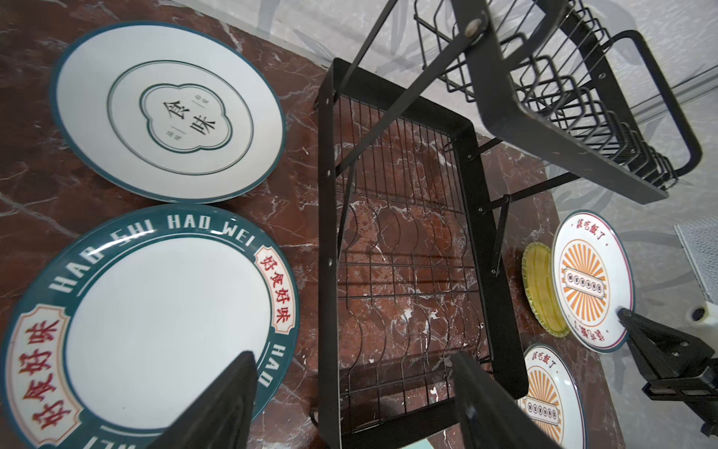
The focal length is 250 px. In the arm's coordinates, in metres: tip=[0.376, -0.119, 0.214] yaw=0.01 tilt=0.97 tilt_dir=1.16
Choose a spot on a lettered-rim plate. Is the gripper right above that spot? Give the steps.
Lettered-rim plate: at (166, 311)
Going straight down, the gripper lands at: (258, 344)
Gap right in the image ≈ -0.082 m
Gap up in the image ≈ 0.028 m
Image right, in the arm's axes = (cos(yaw), sin(yaw)) = (cos(0.01), sin(0.01)) = (1.000, 0.010)
Image up, in the arm's axes = (-sin(yaw), cos(yaw)) = (-0.010, 1.000)
Move = gap right × image right + gap up × image up = -0.082 × (1.000, 0.010) + 0.028 × (-0.010, 1.000) = (-0.082, 0.027) m
Target = tip + move = (0.376, -0.119) + (-0.082, 0.027) = (0.294, -0.092) m
Distance to move = √((-0.082)² + 0.027²) = 0.086 m
Lined up (within 0.02 m)? 0.086 ≥ 0.02, so no
